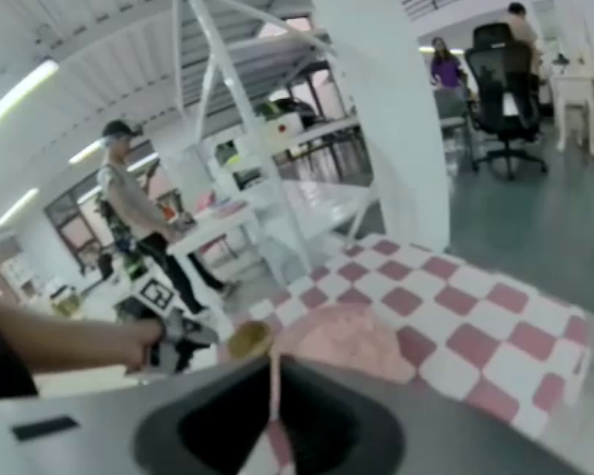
Measured from the camera, the bowl located at column 247, row 340 is 19.0 inches away.
A straight line from the bowl located at column 247, row 340 to the pink dish located at column 349, row 337 would be 9.4 inches long.
Point column 251, row 276 and point column 391, row 260 are 65.4 inches apart.
The camera is separated from the pink dish located at column 349, row 337 by 16.3 inches.
The distance from the camera to point column 471, row 166 is 72.2 inches.
The distance from the camera to point column 391, row 260 is 23.0 inches.
Between point column 346, row 298 and point column 340, row 90, the distance is 298.3 inches.
